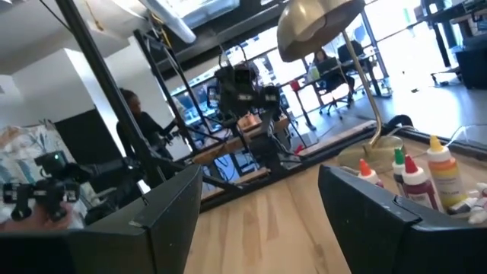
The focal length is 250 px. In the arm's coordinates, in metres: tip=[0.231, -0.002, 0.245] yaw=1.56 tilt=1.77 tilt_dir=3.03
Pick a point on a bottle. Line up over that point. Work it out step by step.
Bottle: at (442, 163)
Spot straight below the gripper: below the image
Error right in the image ≈ 0.231 m
Error up in the image ≈ 0.251 m
Image right, in the arm's axes = (cos(yaw), sin(yaw)) = (cos(1.56), sin(1.56)) = (0.011, 1.000)
Image up, in the arm's axes = (-sin(yaw), cos(yaw)) = (-1.000, 0.011)
Move = error right × image right + error up × image up = 0.231 × (0.011, 1.000) + 0.251 × (-1.000, 0.011) = (-0.248, 0.234) m
Target = tip + move = (0.231, -0.002) + (-0.248, 0.234) = (-0.017, 0.232) m
Length of the move = √((-0.248)² + 0.234²) = 0.341 m
Already lined up (within 0.02 m)? 0.341 ≥ 0.02, so no
